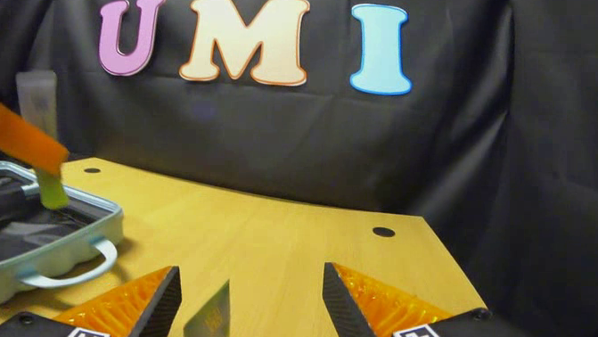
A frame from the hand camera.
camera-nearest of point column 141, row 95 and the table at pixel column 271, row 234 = the table at pixel column 271, row 234
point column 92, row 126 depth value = 762 millimeters
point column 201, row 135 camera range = 769 millimeters
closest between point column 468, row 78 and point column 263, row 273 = point column 263, row 273
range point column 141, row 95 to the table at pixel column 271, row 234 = 602 millimeters
